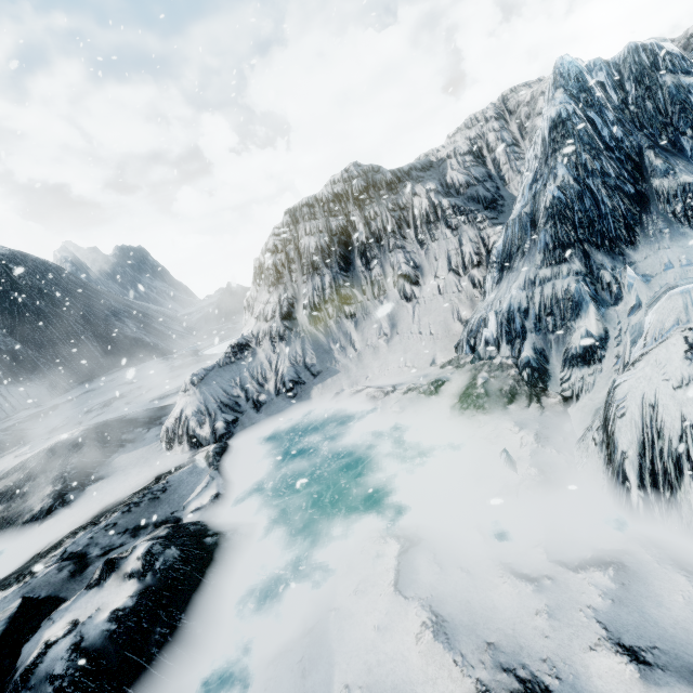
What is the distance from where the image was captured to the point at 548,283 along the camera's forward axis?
575cm

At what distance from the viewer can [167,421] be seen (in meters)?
7.48

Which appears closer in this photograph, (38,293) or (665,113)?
(665,113)

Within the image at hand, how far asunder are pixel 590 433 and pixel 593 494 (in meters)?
0.61

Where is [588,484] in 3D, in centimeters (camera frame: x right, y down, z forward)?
(237, 135, 339)

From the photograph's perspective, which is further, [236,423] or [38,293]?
[38,293]

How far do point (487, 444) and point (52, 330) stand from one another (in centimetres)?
2797

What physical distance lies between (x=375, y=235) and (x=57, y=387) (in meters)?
21.6

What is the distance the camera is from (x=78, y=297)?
25672 millimetres

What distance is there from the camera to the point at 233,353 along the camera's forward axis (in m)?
9.09

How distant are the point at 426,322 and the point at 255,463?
16.0 ft

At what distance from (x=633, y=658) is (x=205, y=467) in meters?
5.82

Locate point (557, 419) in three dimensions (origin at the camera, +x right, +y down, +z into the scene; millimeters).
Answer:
(2602, 903, 4281)

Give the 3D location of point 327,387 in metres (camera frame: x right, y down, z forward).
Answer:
(-0.42, 0.91, 7.75)

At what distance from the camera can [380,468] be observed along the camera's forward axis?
481 centimetres

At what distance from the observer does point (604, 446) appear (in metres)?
3.37

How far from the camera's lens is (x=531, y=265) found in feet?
20.7

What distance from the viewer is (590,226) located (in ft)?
19.5

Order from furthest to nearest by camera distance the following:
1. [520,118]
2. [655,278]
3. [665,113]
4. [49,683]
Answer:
[520,118] → [665,113] → [655,278] → [49,683]

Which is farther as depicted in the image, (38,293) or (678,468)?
(38,293)

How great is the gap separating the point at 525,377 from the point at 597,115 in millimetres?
6147

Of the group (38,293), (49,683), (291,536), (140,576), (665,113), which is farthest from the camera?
(38,293)

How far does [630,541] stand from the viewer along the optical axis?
2.75m
